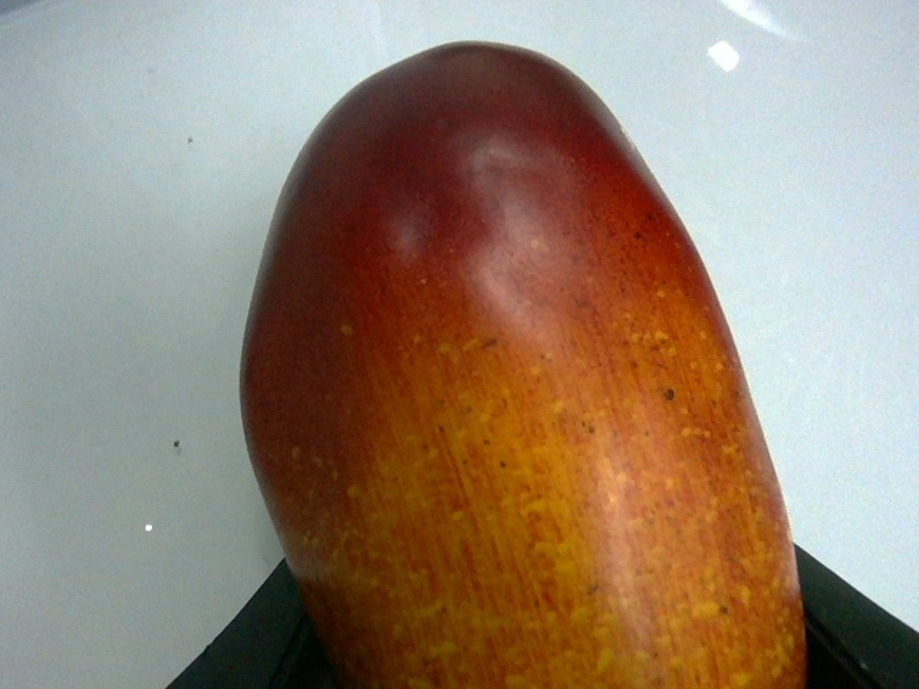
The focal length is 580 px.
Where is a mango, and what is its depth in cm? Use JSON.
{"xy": [517, 416], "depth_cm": 5.8}
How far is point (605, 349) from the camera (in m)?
0.060
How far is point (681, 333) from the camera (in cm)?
6.3
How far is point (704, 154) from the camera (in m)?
0.136
